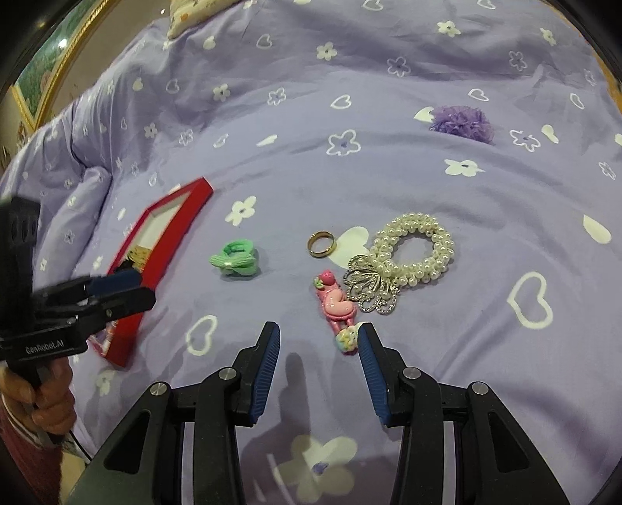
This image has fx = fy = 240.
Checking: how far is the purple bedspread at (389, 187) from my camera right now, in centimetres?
About 20.1 centimetres.
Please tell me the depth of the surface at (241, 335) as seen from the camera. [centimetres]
About 16.6 centimetres.
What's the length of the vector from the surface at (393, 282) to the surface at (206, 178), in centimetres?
About 36.4 centimetres.
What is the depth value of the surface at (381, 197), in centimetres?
About 19.7 centimetres.
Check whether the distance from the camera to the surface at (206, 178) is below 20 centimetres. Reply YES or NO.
NO.
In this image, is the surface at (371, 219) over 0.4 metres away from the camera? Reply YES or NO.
NO.
